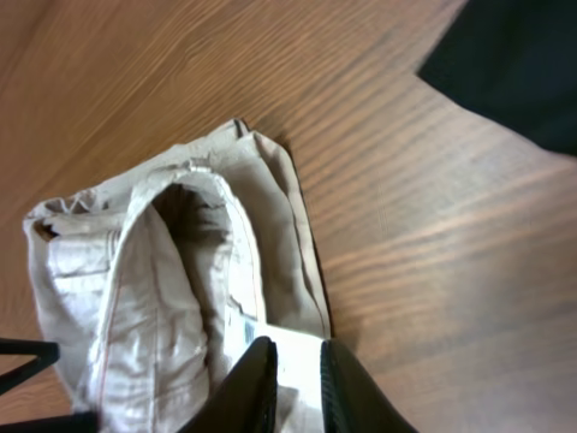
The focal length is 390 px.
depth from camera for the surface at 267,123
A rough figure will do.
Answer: 30cm
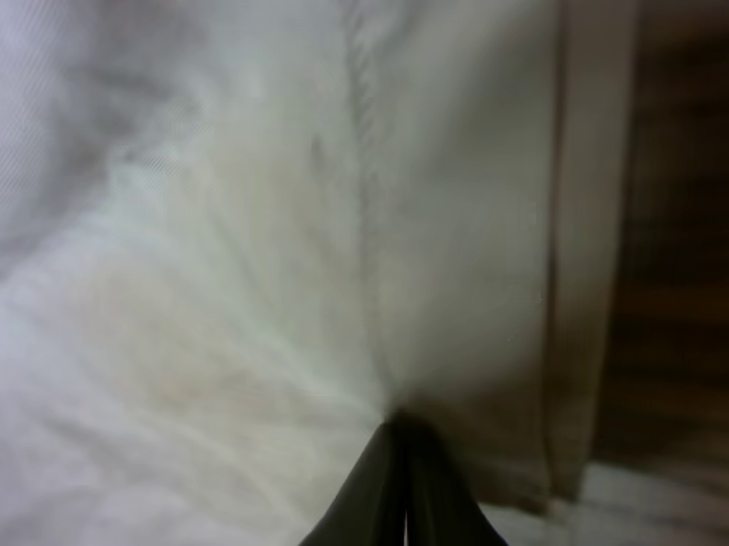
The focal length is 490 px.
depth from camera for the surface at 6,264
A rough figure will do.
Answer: 15cm
